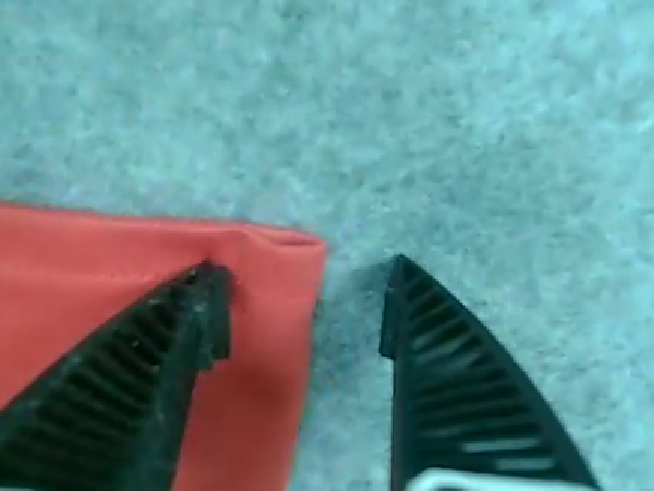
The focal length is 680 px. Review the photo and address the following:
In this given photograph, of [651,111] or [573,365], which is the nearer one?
[651,111]

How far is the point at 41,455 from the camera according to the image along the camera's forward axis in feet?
0.28

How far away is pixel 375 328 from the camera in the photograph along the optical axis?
0.13m

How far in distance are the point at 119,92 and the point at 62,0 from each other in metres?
0.01

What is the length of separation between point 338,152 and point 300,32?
20mm

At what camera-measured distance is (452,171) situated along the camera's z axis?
11.4 cm

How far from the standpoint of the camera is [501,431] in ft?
0.29

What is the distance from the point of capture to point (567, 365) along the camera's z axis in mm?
139

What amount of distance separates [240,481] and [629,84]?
0.10 meters

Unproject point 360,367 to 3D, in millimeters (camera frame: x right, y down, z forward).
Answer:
(6, 23, 132)

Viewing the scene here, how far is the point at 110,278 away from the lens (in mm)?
114

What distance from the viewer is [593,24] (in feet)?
0.35

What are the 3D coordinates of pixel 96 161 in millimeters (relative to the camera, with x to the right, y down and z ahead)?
(-36, -13, 105)

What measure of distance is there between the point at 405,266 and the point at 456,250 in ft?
0.04

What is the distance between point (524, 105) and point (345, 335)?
0.167 feet

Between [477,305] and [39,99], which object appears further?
[477,305]

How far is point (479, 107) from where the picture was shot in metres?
0.11

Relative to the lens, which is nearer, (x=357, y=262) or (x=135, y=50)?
(x=135, y=50)

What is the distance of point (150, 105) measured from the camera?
0.10m

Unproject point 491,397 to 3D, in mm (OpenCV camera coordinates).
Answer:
(22, 20, 95)
